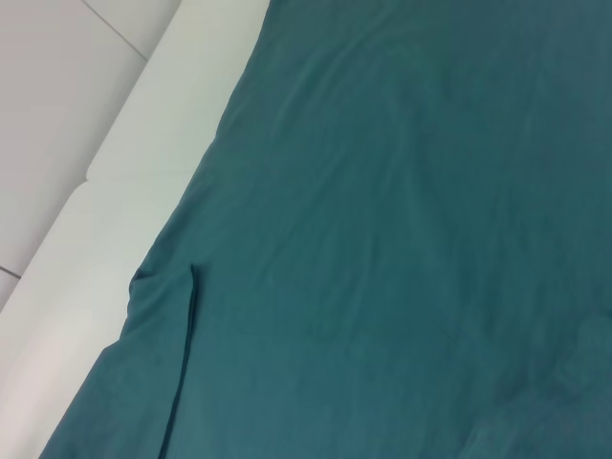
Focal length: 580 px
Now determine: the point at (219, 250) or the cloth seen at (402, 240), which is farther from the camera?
the point at (219, 250)
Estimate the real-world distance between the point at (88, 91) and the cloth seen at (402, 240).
61.5 cm
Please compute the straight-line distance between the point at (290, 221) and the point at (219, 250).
8.0 cm
